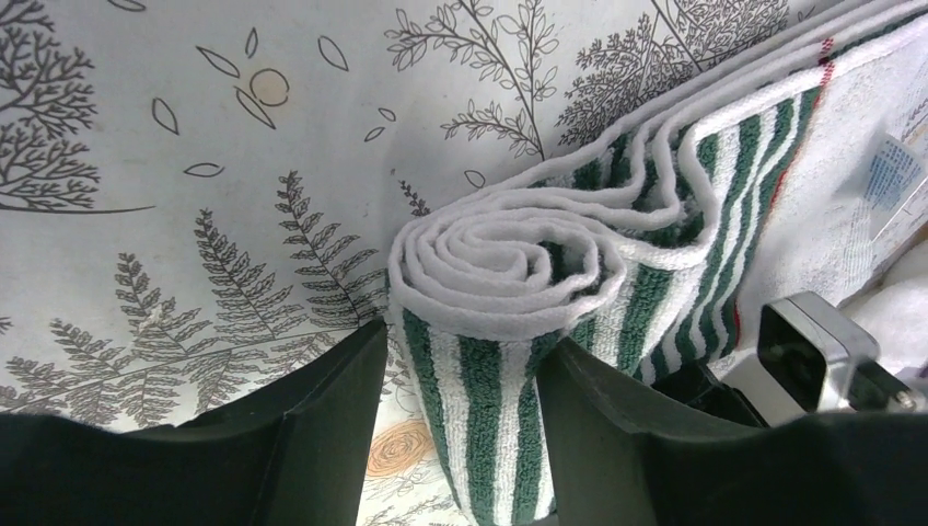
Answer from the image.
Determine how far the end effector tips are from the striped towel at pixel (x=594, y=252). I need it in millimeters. 50
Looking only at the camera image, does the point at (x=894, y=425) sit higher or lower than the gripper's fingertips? lower
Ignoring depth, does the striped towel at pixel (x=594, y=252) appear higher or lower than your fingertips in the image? higher
